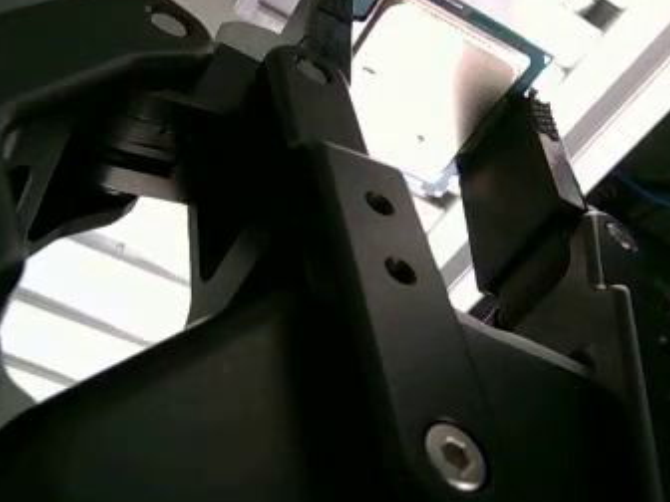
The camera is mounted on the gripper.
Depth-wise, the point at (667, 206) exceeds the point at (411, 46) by 1105 mm.
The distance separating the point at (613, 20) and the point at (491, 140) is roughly 91 mm.
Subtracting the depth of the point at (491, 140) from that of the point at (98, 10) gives -57 mm.
